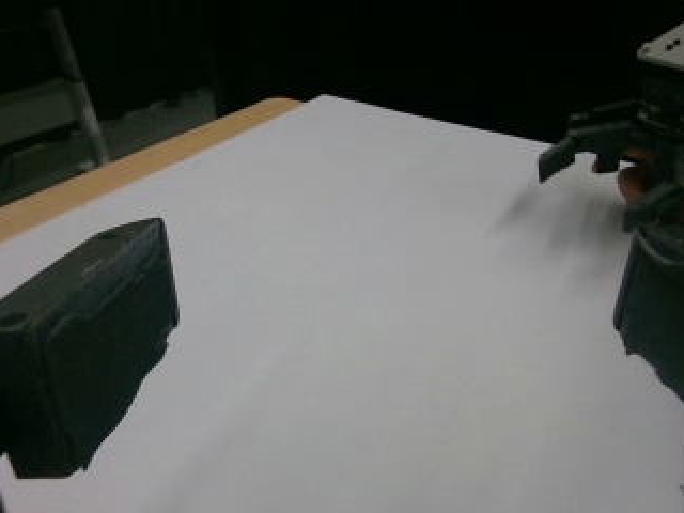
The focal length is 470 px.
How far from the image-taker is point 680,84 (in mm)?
333

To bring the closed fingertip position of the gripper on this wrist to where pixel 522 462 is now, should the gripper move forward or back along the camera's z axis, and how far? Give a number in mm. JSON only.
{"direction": "forward", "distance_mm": 129}

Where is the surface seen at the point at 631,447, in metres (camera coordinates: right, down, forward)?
(0.159, 0.105, 0.246)

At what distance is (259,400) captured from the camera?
0.273 m

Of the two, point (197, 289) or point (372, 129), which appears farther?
point (372, 129)

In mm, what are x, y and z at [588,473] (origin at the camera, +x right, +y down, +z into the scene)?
(129, 113, 234)

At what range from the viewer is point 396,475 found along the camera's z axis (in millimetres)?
235

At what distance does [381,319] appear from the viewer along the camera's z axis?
328mm

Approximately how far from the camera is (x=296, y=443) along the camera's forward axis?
25.0 cm

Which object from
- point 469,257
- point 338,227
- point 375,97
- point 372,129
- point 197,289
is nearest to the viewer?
point 197,289

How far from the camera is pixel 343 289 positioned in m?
0.354

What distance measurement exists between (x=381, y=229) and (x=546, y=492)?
0.824 ft

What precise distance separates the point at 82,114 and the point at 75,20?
2.230 feet

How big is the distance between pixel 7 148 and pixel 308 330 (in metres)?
2.220

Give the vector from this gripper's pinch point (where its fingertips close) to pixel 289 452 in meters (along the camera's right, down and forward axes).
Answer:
(-0.043, 0.101, 0.135)

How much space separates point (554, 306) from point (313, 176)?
28.2 cm

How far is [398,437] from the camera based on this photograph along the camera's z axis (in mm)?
252

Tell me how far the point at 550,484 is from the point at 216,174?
41.8 cm

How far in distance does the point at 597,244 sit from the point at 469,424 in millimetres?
239

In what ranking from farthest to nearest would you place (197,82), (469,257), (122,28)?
1. (197,82)
2. (122,28)
3. (469,257)

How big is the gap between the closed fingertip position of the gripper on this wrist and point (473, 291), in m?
0.258

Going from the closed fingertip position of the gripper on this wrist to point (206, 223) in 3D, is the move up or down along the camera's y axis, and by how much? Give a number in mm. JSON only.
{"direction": "up", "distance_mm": 32}

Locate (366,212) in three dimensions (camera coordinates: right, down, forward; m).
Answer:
(0.024, -0.042, 0.447)

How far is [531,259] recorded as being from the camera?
38.7cm

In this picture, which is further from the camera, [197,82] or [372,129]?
[197,82]

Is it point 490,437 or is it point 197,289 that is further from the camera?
point 197,289

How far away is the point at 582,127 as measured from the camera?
39.4 cm
